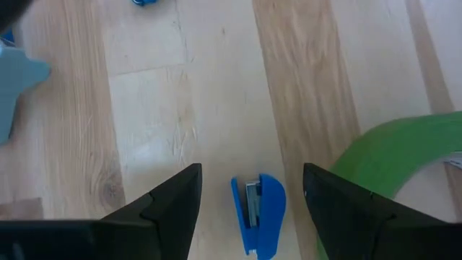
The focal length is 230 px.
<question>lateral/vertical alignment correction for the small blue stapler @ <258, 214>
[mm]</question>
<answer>Right by 2mm, down by 20mm</answer>
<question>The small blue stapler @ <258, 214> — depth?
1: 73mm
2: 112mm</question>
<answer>2</answer>
